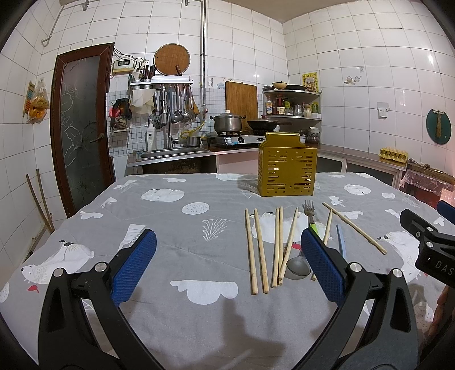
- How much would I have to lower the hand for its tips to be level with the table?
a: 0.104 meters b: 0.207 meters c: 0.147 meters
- a
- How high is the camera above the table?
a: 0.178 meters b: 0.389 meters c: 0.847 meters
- a
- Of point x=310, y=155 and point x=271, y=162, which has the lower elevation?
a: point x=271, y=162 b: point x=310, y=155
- a
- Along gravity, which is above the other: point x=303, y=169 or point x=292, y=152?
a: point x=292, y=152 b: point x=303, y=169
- a
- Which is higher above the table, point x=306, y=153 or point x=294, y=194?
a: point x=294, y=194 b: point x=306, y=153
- b
